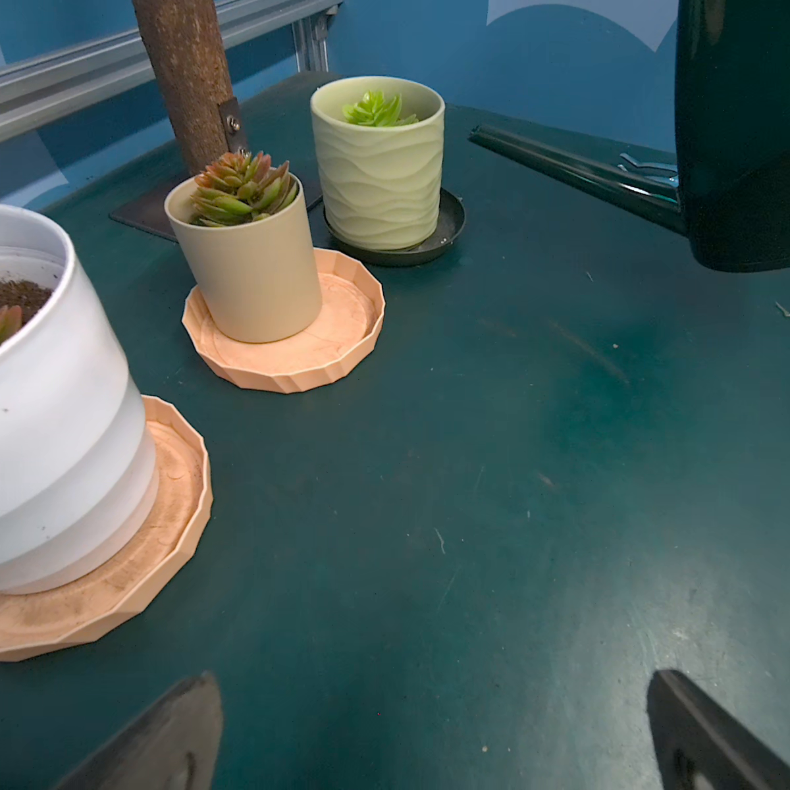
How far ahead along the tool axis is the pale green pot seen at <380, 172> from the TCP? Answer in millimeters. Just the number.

318

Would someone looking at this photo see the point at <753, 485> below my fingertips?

no

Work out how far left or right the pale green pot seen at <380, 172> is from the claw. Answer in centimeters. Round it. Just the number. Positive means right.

-4

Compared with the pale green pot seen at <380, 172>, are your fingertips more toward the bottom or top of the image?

bottom

